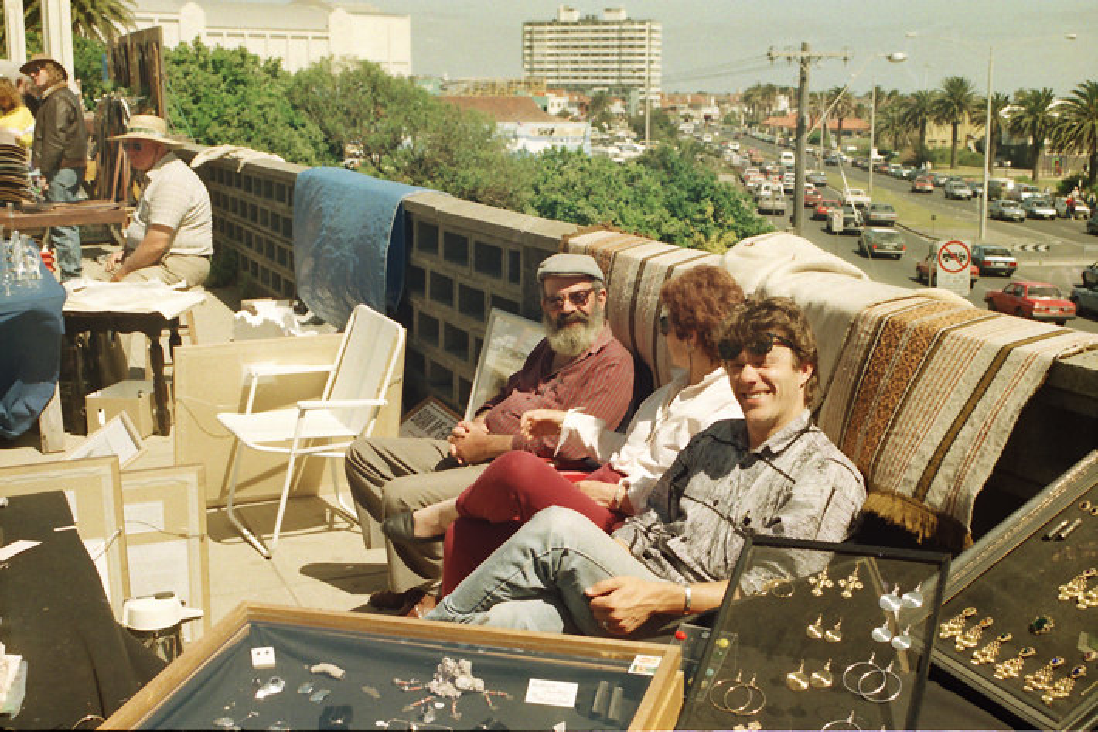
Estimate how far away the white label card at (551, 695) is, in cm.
180.2
